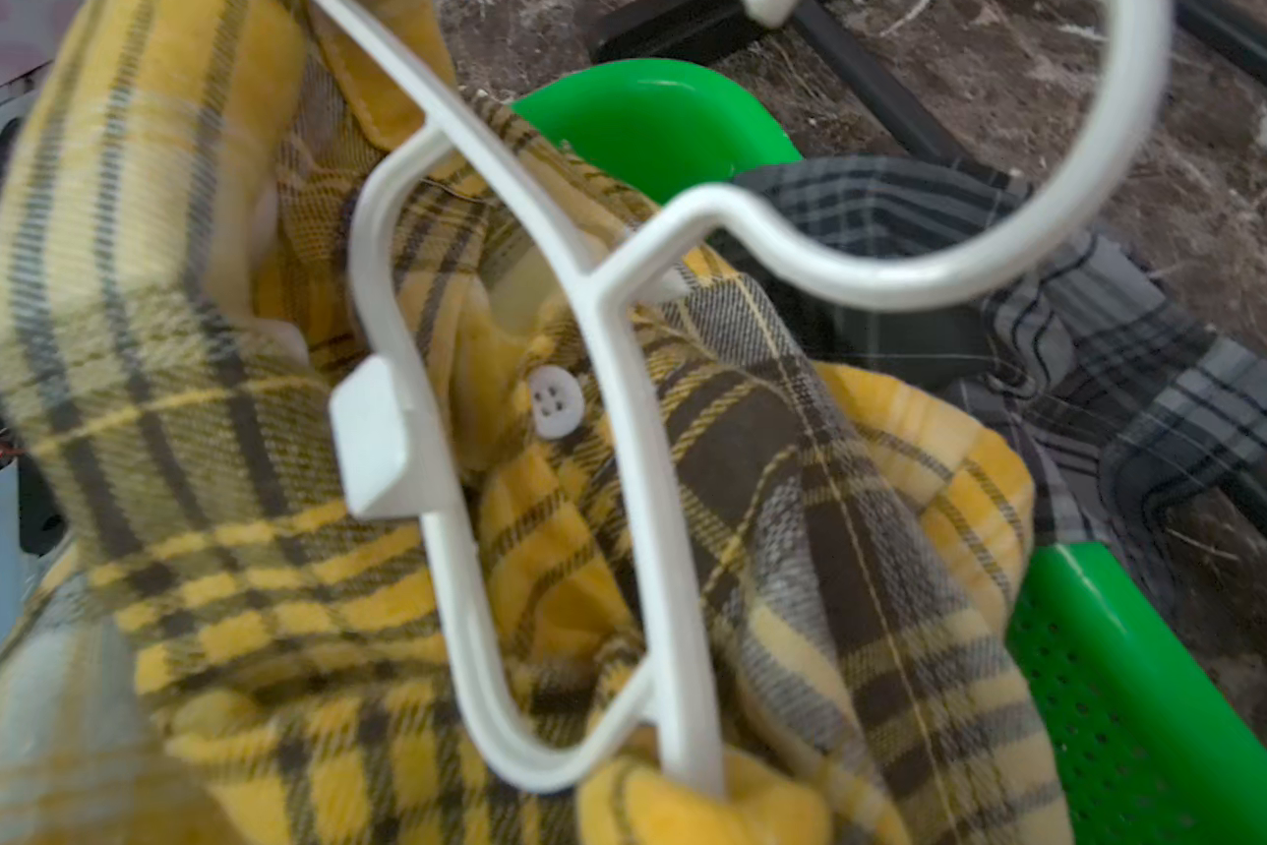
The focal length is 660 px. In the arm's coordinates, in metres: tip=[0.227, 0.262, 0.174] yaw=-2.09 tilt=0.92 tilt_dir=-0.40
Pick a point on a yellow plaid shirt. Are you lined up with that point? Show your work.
Yellow plaid shirt: at (286, 769)
Where the gripper would land, going straight down: (713, 721)
Offset right in the picture ≈ -0.051 m
Offset up in the picture ≈ -0.005 m
Picture right, in the arm's axes = (cos(yaw), sin(yaw)) = (cos(-2.09), sin(-2.09)) = (-0.496, -0.868)
Picture up, in the arm's axes = (-sin(yaw), cos(yaw)) = (0.868, -0.496)
Move = offset right × picture right + offset up × picture up = -0.051 × (-0.496, -0.868) + (-0.005) × (0.868, -0.496) = (0.021, 0.047) m
Target = tip + move = (0.227, 0.262) + (0.021, 0.047) = (0.248, 0.309) m
Distance to move = √(0.021² + 0.047²) = 0.051 m
Lined up (within 0.02 m)? 0.051 ≥ 0.02, so no
